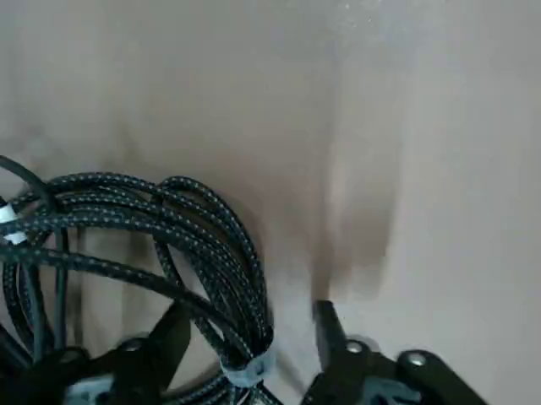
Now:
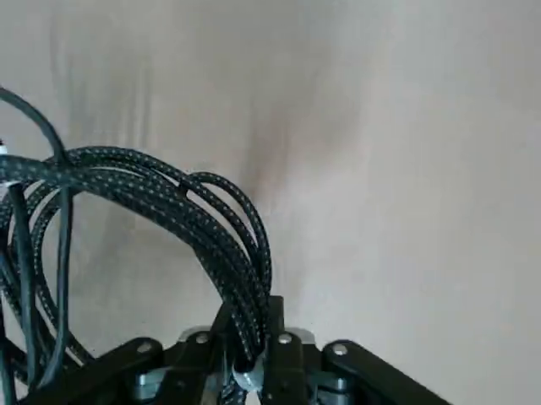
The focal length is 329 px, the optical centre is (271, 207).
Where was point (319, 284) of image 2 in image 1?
out of view
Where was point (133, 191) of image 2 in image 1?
moved
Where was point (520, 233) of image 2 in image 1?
out of view
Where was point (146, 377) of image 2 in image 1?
on the gripper
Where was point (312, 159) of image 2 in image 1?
[371, 227]
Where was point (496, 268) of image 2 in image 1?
out of view
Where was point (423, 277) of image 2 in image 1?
out of view
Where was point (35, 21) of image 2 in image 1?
out of view
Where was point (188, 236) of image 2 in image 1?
moved
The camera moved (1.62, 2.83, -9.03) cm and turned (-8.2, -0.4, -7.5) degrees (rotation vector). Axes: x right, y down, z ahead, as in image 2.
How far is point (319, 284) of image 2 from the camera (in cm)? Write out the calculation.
In image 1: out of view, so can't triangulate
Depth by eye: about 26.6 cm
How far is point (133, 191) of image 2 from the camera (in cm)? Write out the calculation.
In image 1: it moved, so can't triangulate
Depth by eye: about 14.6 cm
